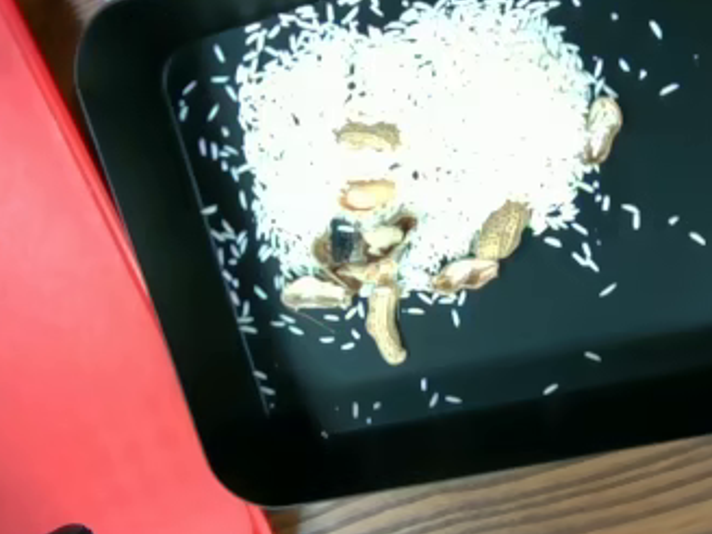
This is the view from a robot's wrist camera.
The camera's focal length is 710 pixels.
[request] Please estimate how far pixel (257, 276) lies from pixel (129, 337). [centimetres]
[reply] Looks like 6.7 cm.
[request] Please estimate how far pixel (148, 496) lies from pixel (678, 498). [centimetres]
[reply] Looks like 23.2 cm.
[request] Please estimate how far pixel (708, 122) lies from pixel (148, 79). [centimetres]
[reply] Looks like 20.5 cm.
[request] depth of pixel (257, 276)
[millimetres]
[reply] I'd say 291 mm.
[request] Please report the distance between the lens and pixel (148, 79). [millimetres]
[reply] About 278 mm from the camera.
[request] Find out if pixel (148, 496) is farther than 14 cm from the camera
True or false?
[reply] true
